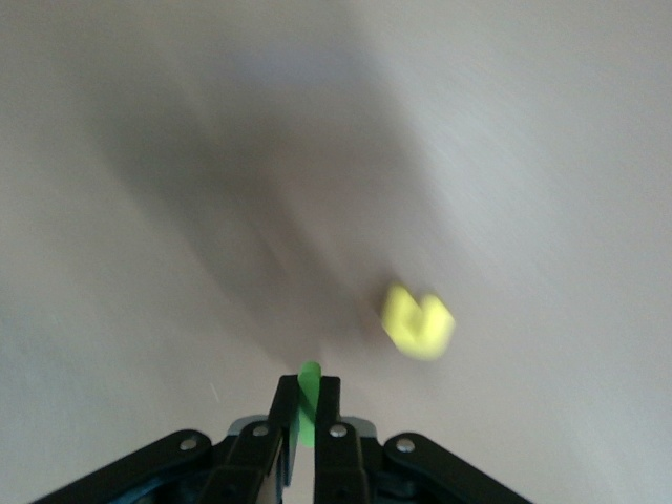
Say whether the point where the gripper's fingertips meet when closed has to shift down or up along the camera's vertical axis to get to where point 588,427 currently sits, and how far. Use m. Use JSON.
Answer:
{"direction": "down", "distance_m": 0.025}

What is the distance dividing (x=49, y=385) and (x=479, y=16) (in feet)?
0.846

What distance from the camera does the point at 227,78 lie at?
0.158m

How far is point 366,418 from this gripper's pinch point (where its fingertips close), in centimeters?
4.9

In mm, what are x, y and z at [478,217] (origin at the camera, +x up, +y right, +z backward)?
(15, 58, -168)

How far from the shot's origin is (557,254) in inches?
6.74

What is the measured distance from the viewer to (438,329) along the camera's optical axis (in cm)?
17.6

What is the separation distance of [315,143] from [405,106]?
0.125 feet

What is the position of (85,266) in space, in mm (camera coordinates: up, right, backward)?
(-6, -116, -185)

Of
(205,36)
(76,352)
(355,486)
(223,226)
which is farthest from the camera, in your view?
(76,352)

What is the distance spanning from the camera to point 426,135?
160mm

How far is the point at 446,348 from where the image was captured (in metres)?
0.187

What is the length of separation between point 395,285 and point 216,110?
10.4 centimetres

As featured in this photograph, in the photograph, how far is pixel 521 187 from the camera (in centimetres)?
16.4

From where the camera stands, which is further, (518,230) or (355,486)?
(518,230)

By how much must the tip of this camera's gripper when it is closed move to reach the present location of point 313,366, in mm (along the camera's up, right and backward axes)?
(13, 0, -4)

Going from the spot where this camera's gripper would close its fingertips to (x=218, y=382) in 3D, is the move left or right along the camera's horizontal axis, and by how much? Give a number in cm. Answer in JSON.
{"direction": "left", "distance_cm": 4.8}

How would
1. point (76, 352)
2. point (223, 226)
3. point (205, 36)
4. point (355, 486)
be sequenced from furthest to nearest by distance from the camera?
1. point (76, 352)
2. point (223, 226)
3. point (205, 36)
4. point (355, 486)

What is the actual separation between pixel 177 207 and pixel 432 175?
10.8 cm

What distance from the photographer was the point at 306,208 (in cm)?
17.1

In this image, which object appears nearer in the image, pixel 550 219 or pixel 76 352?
pixel 550 219

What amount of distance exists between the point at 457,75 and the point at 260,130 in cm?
7.9

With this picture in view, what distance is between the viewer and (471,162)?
0.162 meters

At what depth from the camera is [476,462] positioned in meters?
0.204

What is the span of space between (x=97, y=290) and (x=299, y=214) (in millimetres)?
103

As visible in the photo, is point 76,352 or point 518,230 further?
point 76,352

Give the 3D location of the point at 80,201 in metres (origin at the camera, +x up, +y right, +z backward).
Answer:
(0.023, -0.113, -0.176)
